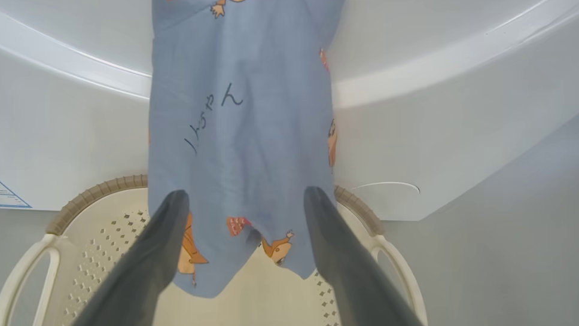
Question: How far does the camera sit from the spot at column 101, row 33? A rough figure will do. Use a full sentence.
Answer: The spot at column 101, row 33 has a depth from the camera of 6 inches.

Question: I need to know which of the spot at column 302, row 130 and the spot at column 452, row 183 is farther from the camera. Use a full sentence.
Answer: Of the spot at column 302, row 130 and the spot at column 452, row 183, the more distant from the viewpoint is the spot at column 452, row 183.

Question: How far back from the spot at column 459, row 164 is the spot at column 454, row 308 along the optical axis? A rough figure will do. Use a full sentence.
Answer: With the spot at column 459, row 164 set to zero depth, the spot at column 454, row 308 sits at 3 inches.

